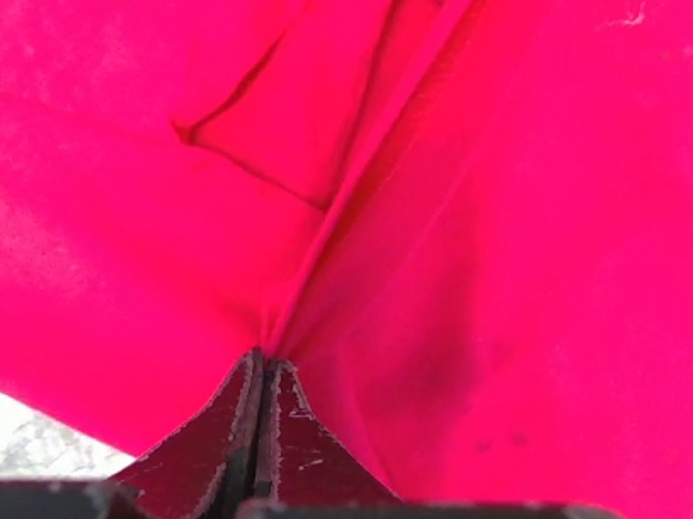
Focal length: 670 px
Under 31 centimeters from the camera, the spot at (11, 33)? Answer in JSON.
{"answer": true}
